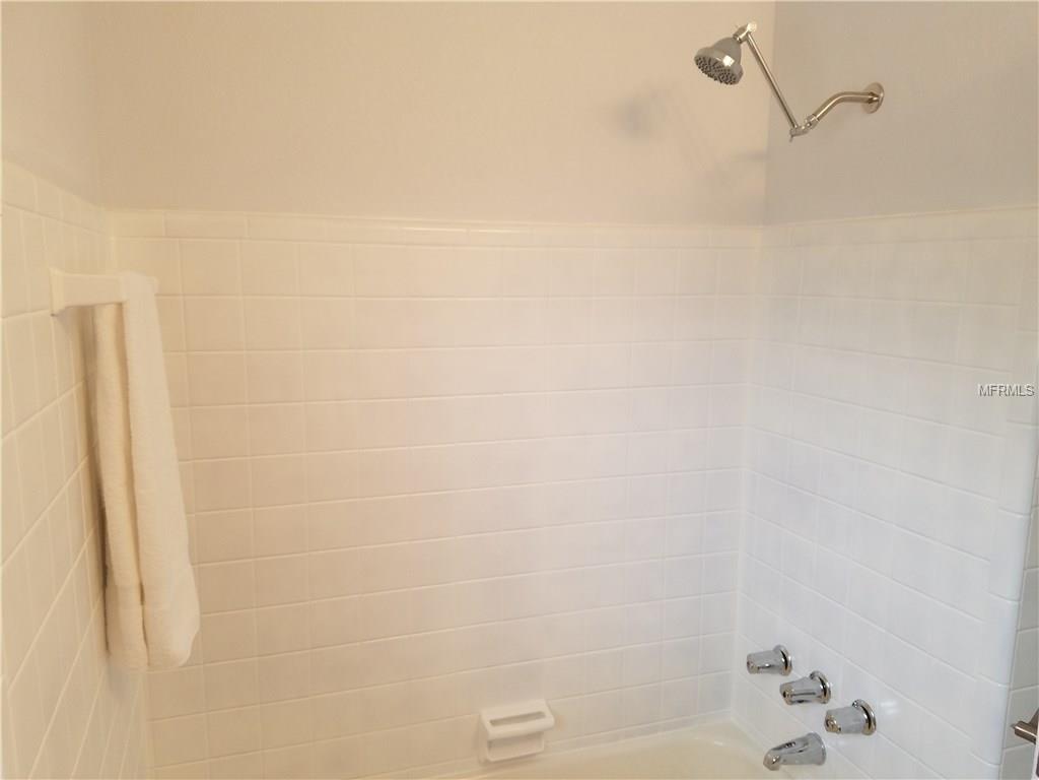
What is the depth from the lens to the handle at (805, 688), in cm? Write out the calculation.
Edge pixels: (780, 689), (831, 687)
True span across the line of sight ≈ 11.8 cm
Apparent span = sqrt((831 - 780)^2 + (689 - 687)^2) = 51 px
Focal length ≈ 780 px
Depth = focal length * true span / apparent span = 780 * 11.8 / 51 = 180.5 cm
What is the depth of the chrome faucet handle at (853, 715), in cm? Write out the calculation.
Edge pixels: (824, 720), (876, 720)
True span across the line of sight ≈ 11.2 cm
Apparent span = 876 - 824 = 52 px
Depth = focal length * true span / apparent span = 780 * 11.2 / 52 = 168.0 cm
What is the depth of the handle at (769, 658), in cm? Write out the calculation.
Edge pixels: (745, 661), (792, 661)
True span across the line of sight ≈ 11.4 cm
Apparent span = 792 - 745 = 47 px
Depth = focal length * true span / apparent span = 780 * 11.4 / 47 = 189.2 cm
